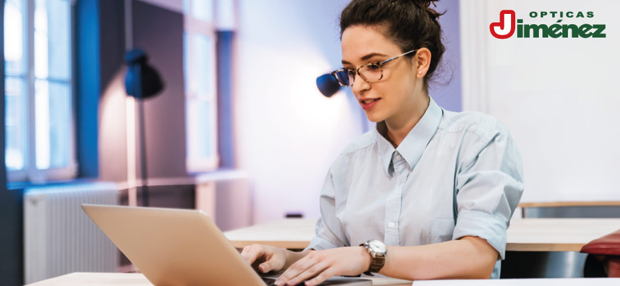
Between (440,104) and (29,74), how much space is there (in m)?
3.07

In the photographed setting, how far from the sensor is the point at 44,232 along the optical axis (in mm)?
3455

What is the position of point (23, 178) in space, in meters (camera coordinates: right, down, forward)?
(-1.90, 0.24, 3.56)

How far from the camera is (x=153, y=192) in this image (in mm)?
4613

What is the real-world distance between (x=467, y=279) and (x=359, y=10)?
2.24ft

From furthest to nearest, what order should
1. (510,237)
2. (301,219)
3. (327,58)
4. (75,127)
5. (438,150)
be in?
(327,58) → (75,127) → (301,219) → (510,237) → (438,150)

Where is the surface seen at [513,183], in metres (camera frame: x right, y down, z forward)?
(0.45, 0.09, 1.18)

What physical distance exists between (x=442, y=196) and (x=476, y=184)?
0.33ft

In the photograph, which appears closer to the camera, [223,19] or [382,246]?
[382,246]

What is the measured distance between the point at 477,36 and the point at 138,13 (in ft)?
9.11

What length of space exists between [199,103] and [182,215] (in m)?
4.98

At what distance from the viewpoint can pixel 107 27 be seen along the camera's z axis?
412cm

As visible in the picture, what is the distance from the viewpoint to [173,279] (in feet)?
3.23

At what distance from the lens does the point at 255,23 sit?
19.2 ft

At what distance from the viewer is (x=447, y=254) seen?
1076 millimetres

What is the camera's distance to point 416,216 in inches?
49.3

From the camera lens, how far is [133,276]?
1261 millimetres

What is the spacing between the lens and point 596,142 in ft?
13.0

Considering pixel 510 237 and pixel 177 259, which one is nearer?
pixel 177 259

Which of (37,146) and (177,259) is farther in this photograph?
(37,146)

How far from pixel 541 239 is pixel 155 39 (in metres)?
3.95

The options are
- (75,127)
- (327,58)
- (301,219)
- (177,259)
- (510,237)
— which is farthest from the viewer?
(327,58)

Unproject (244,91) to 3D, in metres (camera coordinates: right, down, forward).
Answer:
(-0.72, -0.56, 5.89)
